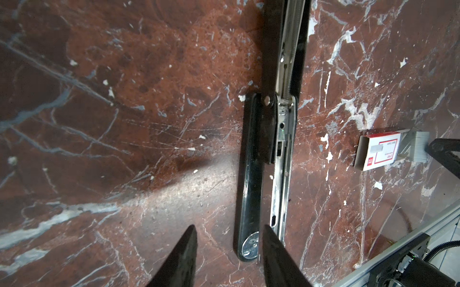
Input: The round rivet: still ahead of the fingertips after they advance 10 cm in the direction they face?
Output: no
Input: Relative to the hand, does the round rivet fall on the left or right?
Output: right
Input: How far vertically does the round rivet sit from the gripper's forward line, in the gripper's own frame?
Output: up 6.2 cm
